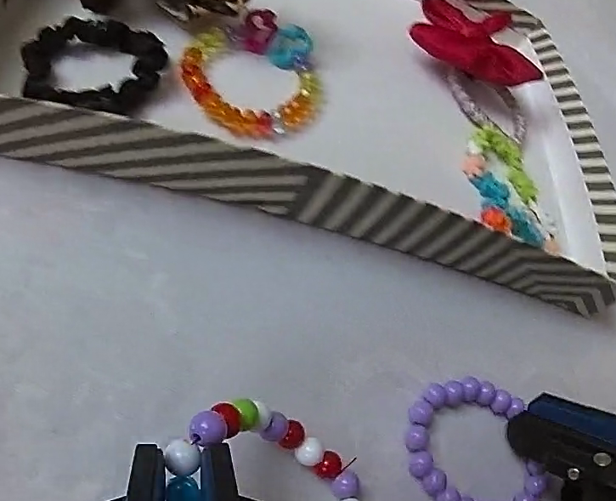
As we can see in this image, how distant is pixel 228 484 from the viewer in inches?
3.85

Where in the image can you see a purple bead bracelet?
(468, 464)

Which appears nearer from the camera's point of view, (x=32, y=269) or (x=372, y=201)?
(x=32, y=269)

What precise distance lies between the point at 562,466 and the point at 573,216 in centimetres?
16.4

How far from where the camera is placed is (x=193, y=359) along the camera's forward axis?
17.0 cm

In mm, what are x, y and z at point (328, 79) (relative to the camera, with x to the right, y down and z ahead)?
(14, -89, 264)

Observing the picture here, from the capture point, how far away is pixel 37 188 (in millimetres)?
178

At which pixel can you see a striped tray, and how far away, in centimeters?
[183,162], 18.0 centimeters

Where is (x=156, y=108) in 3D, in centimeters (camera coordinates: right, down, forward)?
(-6.2, -6.3, 21.4)

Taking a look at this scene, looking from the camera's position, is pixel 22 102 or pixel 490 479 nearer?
pixel 22 102

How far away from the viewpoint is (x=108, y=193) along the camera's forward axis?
0.614ft

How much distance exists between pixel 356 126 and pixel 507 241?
93mm

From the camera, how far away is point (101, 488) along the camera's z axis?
139mm

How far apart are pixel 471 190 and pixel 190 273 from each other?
156 millimetres

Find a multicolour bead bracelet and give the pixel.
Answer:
(289,474)

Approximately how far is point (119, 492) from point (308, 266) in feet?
0.357

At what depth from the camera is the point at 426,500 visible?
0.178m

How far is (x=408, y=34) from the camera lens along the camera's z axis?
0.318 metres

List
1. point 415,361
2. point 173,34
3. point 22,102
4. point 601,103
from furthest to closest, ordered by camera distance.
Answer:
point 601,103 > point 173,34 > point 415,361 > point 22,102

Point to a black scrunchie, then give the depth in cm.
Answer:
(93, 57), 21.7 cm

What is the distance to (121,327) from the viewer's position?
0.165 m
